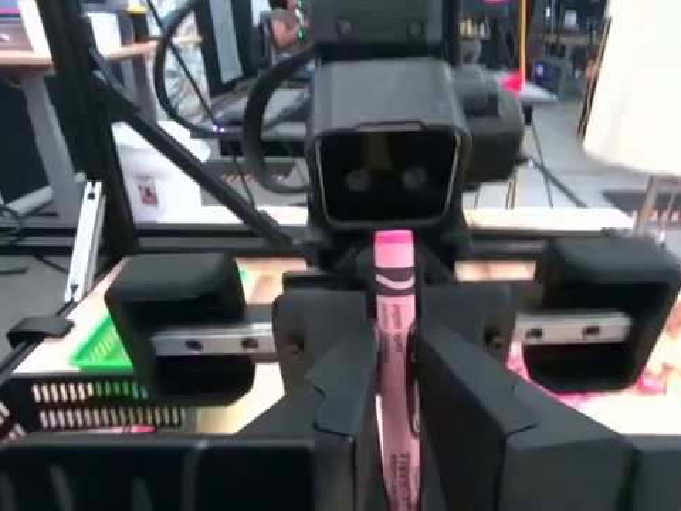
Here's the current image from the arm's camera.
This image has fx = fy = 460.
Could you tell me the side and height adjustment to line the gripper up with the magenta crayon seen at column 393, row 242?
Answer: 0.3 centimetres to the left and 2.4 centimetres up.
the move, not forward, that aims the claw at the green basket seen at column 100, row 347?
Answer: Move 23.2 centimetres to the left and 15.4 centimetres down.
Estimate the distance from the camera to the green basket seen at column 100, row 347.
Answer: That's 39.3 centimetres.
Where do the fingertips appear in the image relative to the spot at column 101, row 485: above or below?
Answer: The fingertips appear above the spot at column 101, row 485 in the image.
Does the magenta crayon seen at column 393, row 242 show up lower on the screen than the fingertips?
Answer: No.
